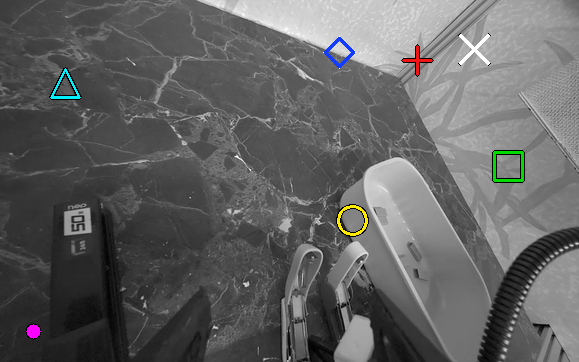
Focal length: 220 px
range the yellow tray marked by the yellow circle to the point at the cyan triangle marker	35 centimeters.
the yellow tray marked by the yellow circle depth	30 centimeters.
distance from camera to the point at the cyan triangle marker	21 centimeters.
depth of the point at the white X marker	60 centimeters.
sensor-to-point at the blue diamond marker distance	59 centimeters.
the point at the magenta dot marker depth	14 centimeters.
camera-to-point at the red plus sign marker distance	70 centimeters.
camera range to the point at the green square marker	56 centimeters.
